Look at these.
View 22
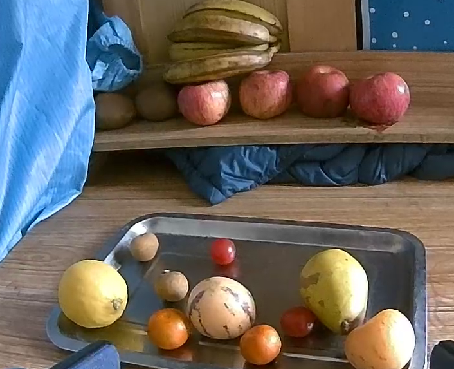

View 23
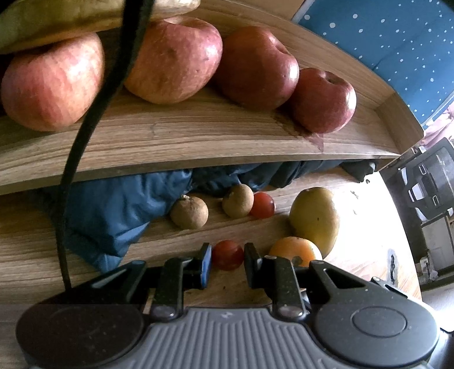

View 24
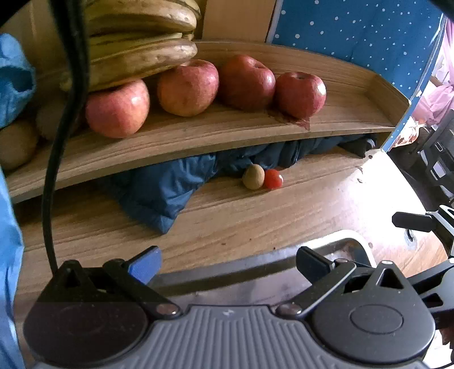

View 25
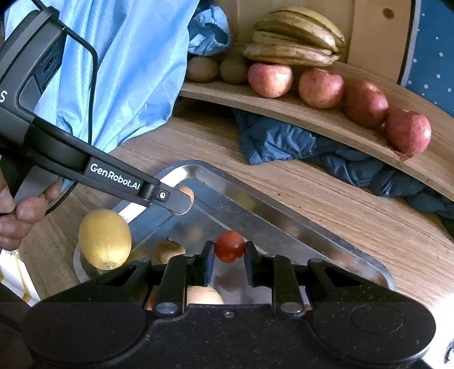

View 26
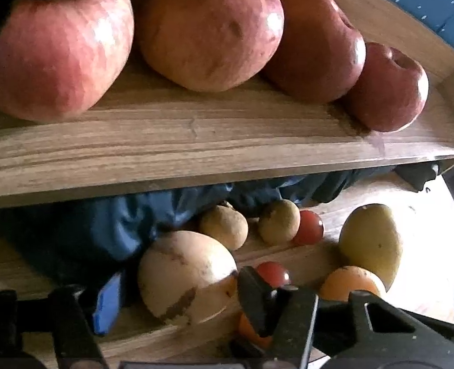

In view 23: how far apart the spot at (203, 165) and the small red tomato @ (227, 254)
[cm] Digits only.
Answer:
6.3
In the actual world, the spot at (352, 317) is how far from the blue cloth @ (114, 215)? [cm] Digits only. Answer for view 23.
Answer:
13.3
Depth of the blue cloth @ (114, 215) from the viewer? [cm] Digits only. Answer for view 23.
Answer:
12.1
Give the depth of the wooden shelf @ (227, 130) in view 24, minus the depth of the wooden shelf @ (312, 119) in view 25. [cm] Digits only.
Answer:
-3.8
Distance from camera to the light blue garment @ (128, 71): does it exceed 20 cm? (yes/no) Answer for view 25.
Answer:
Yes.
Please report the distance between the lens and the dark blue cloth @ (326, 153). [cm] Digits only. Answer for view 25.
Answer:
26.8
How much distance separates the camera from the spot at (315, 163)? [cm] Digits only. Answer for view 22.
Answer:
56.6
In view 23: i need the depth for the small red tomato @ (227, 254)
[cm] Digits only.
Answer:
14.4
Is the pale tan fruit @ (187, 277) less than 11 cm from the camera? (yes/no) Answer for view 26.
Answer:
No.
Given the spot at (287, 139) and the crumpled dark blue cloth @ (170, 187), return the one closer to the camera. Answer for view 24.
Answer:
crumpled dark blue cloth @ (170, 187)
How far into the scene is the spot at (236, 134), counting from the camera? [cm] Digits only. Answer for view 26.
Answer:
15.7
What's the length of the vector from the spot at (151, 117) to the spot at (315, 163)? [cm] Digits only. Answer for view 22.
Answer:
22.6
